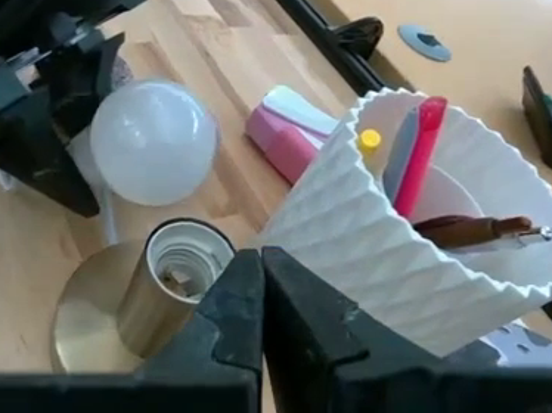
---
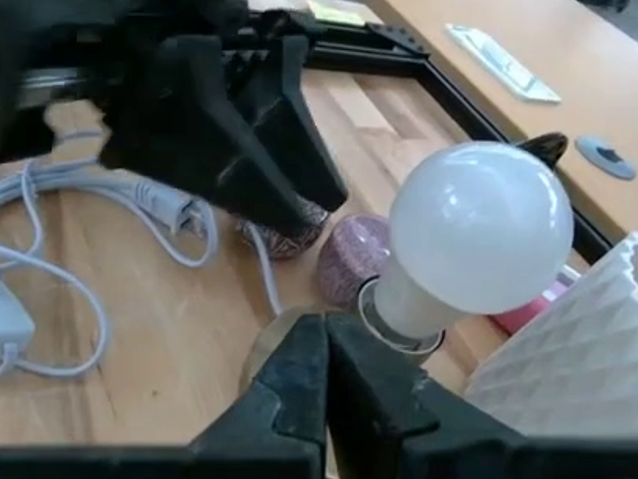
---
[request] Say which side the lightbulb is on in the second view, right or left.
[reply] right
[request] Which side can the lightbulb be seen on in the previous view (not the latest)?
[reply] left
